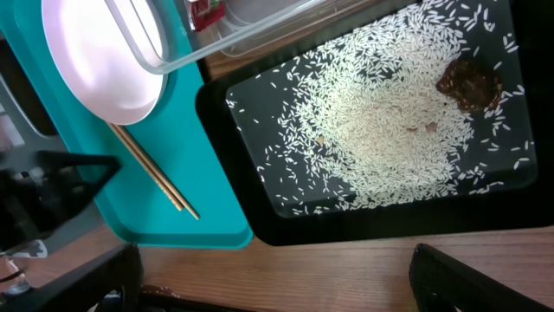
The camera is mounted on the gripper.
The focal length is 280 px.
The white plate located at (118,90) left of the gripper? True or false?
True.
Teleop check — nudging the hand 19 cm forward, would it still be short of the white plate? True or false?
True.
